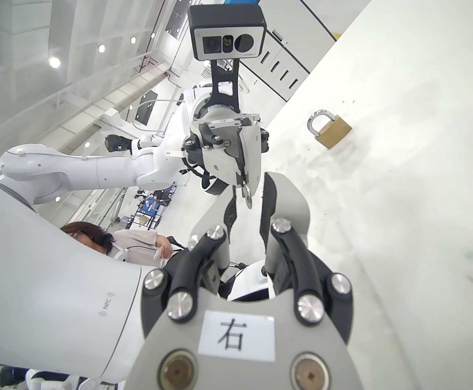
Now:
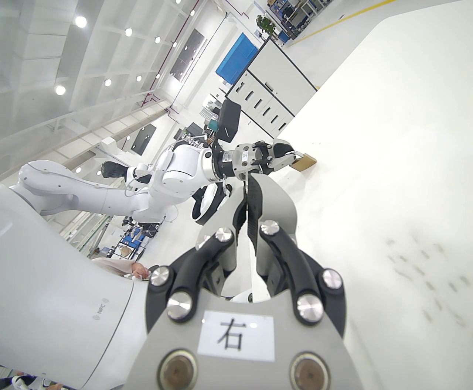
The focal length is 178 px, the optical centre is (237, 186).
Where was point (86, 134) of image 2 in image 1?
[88, 107]
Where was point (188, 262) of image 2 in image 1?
on the gripper
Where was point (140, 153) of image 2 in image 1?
[145, 123]
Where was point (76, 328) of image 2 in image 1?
[84, 323]
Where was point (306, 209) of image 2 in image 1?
[335, 191]
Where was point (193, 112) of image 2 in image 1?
[194, 74]
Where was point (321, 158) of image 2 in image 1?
[357, 124]
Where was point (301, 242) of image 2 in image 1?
[329, 235]
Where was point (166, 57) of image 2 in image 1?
[159, 12]
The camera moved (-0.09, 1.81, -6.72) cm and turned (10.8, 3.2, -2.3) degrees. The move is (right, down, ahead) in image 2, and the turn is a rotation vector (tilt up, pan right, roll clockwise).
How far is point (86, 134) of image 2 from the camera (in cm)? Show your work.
Same point in image 1: (88, 107)
Lens distortion: too large to triangulate
Depth ≈ 411.9 cm
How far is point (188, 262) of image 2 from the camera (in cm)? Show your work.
Same point in image 1: it moves with the camera, so can't triangulate
Depth ≈ 7.3 cm
